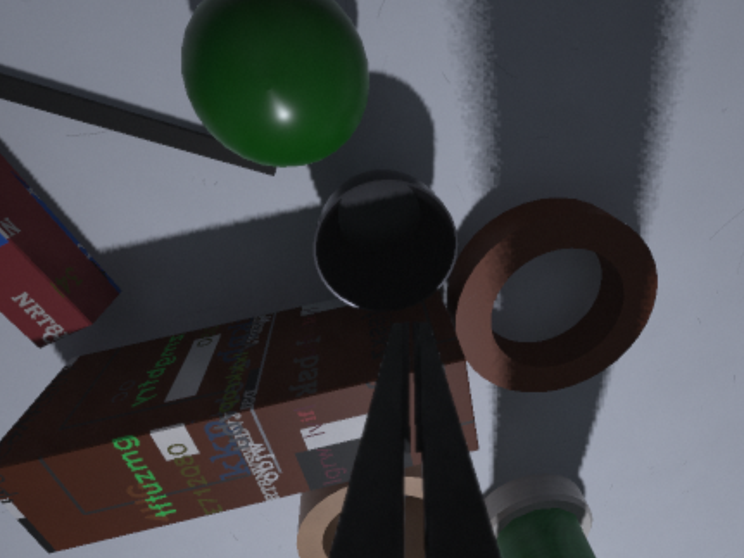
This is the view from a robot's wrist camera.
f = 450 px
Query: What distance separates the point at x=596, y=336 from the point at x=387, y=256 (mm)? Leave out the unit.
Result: 133
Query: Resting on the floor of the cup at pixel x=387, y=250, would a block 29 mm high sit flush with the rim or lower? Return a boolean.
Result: true
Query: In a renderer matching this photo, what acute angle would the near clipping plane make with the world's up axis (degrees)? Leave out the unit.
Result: 62
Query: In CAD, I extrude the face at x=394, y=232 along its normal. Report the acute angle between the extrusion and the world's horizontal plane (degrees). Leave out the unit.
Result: 90
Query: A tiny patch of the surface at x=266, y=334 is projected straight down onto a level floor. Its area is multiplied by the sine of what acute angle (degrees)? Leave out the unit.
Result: 0
